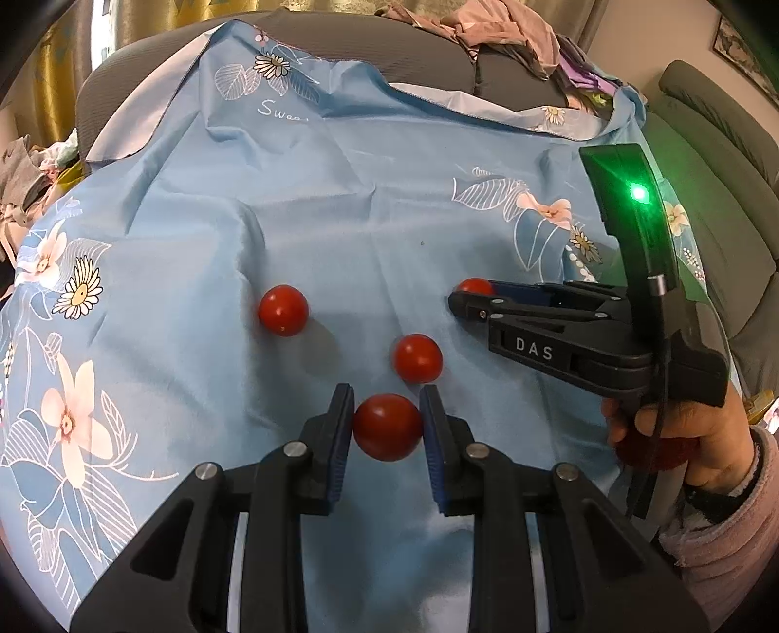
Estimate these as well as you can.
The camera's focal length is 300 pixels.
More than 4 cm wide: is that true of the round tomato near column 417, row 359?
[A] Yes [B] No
B
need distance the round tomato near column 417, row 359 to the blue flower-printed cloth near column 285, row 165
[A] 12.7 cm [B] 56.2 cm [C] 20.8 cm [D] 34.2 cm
C
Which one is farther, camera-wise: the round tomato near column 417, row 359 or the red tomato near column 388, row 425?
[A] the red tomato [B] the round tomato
B
